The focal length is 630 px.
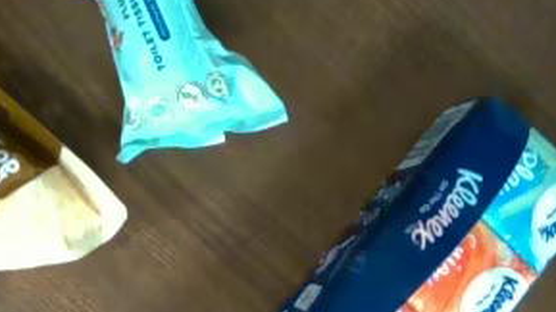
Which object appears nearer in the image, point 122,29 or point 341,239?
point 122,29

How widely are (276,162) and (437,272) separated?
0.099 m

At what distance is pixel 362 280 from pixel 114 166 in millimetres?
134

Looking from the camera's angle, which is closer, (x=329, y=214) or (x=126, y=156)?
(x=126, y=156)

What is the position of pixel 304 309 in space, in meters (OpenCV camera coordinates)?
(0.012, 0.071, 0.291)

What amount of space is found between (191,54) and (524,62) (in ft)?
0.677

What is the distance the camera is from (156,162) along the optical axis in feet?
1.047

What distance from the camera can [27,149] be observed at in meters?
0.275

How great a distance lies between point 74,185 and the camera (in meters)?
0.282

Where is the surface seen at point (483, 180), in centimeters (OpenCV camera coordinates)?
(9.4, 1.1, 30.1)

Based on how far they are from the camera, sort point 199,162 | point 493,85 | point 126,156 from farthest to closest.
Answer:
point 493,85 > point 199,162 > point 126,156

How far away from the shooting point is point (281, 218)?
1.091 ft

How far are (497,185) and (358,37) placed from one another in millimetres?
111

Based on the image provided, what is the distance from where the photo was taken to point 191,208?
12.63 inches

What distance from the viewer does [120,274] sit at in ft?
1.011

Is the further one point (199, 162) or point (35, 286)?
point (199, 162)

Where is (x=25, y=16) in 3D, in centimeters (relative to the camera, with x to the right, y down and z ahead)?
(-13.0, -7.2, 31.1)

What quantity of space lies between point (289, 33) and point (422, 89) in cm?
8.1

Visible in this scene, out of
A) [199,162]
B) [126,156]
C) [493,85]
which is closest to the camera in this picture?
[126,156]

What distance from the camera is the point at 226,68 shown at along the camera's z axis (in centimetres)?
28.1

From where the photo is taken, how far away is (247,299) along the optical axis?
0.323 m

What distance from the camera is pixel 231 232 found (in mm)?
325
